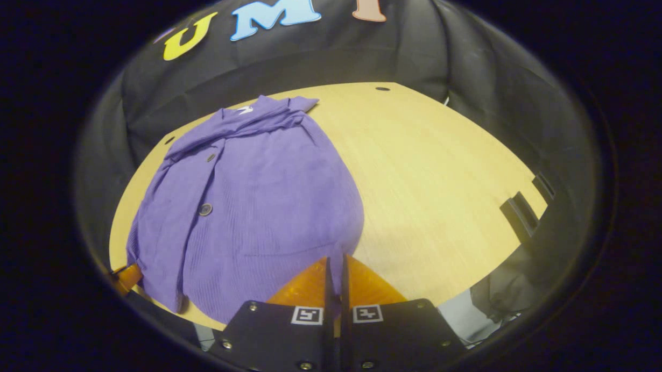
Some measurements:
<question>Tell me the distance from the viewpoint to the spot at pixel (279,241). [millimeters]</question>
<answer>The depth is 151 mm.</answer>
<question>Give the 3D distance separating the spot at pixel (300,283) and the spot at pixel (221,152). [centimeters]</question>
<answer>The distance is about 27.9 cm.</answer>
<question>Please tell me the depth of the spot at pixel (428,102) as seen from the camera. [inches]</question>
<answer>15.6 in or so.</answer>
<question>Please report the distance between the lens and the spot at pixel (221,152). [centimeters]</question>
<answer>The depth is 25.9 cm.</answer>
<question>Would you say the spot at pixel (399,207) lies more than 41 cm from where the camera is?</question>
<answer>No</answer>
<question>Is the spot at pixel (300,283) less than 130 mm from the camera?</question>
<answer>Yes</answer>
